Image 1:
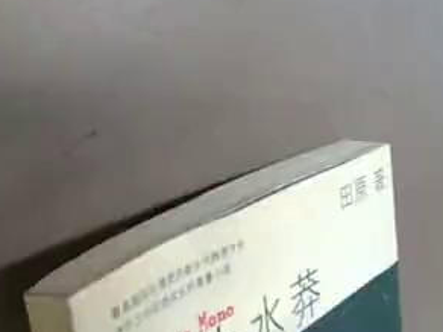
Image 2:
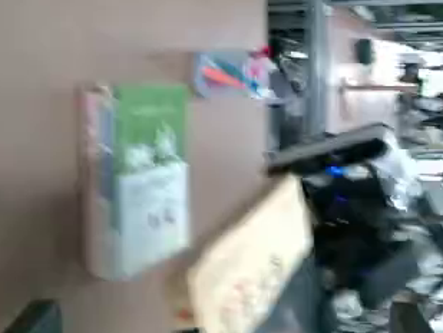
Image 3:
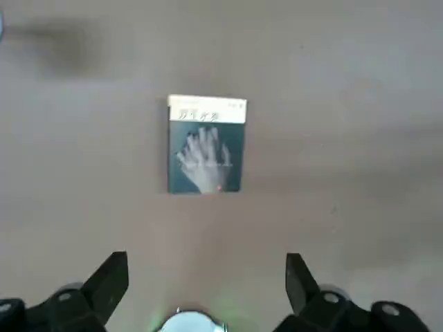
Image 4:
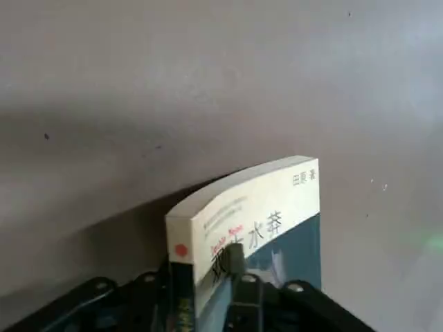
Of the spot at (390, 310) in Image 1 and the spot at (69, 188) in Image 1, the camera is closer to the spot at (69, 188) in Image 1.
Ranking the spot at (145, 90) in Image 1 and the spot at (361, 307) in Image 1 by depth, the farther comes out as the spot at (361, 307) in Image 1.
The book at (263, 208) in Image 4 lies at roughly 0.17 meters from the camera.
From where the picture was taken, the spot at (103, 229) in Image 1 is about 0.18 meters away.
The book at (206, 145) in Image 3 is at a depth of 0.59 meters.
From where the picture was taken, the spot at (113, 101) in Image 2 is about 0.66 meters away.
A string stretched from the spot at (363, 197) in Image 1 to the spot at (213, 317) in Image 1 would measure 0.09 meters.
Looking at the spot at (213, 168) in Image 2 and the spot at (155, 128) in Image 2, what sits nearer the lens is the spot at (155, 128) in Image 2.
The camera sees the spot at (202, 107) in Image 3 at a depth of 0.56 meters.
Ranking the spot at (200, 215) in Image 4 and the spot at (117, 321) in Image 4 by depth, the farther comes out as the spot at (200, 215) in Image 4.
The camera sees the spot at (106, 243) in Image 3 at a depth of 0.64 meters.
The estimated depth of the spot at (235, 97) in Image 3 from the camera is 0.59 meters.
